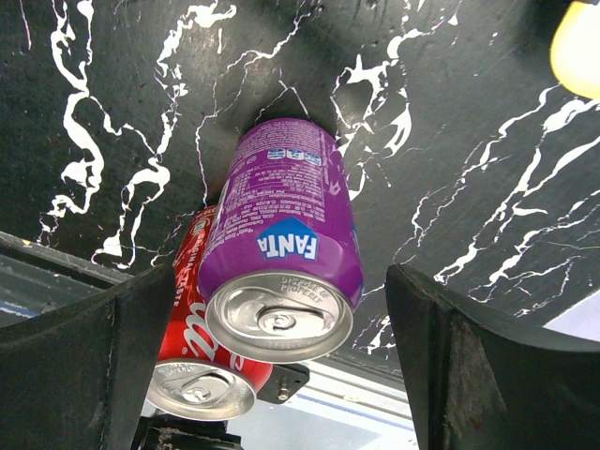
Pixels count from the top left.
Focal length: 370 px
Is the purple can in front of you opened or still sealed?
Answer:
The purple can is still sealed.
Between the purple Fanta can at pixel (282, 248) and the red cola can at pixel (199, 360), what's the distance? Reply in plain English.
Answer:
Measured in 3D, the distance from the purple Fanta can at pixel (282, 248) to the red cola can at pixel (199, 360) is 6.8 cm.
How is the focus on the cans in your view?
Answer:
Mostly sharp and clear
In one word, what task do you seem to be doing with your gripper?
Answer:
Grasping
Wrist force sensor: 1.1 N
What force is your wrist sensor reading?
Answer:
My wrist force sensor reads 1.1 N.
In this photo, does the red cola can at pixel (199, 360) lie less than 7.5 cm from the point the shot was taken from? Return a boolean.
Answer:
false
